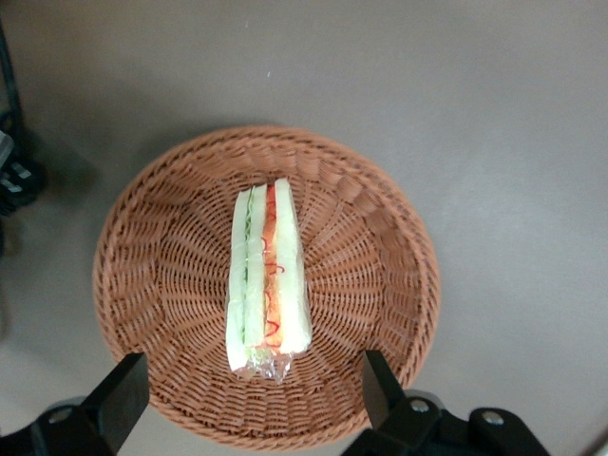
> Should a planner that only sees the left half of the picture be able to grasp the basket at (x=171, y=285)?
Yes
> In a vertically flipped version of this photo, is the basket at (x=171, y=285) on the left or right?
Left
